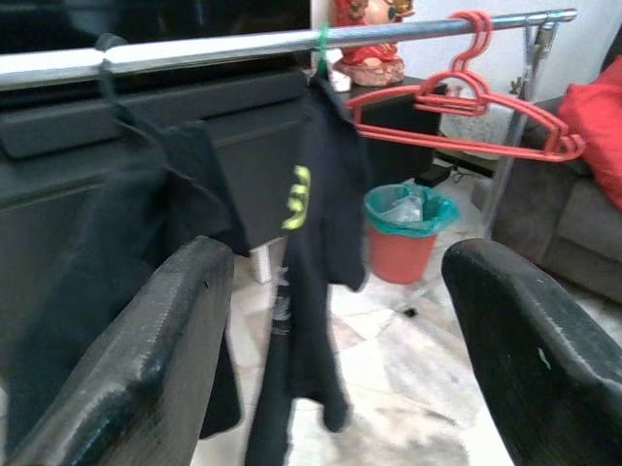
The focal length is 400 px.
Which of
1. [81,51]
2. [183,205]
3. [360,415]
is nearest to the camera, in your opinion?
[81,51]

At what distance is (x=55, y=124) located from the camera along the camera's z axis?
811mm

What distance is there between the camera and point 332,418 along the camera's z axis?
17.41 inches

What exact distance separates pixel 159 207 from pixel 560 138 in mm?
544

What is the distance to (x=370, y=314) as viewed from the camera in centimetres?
119.1

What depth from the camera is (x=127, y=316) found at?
0.065 m

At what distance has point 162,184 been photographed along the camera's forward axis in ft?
1.152

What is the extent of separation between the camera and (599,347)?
0.059 metres

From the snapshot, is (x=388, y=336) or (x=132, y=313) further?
(x=388, y=336)

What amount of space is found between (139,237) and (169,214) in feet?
0.140

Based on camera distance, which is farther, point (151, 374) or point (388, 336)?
point (388, 336)

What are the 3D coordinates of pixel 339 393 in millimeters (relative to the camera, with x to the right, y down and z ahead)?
(29, 182, 439)

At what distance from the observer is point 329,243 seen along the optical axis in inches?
19.45

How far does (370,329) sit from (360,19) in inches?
38.76

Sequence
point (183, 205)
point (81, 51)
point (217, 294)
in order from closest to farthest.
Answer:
point (217, 294) → point (81, 51) → point (183, 205)

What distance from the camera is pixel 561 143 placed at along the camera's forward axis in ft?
1.840

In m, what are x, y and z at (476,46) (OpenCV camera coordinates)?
(0.218, -0.249, 0.519)

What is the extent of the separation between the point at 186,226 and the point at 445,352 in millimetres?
899

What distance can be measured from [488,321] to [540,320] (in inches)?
0.61

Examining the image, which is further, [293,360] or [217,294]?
[293,360]

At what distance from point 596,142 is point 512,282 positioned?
1.126m

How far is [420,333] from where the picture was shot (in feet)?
3.689

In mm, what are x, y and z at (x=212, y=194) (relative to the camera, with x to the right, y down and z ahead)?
(-100, -37, 387)
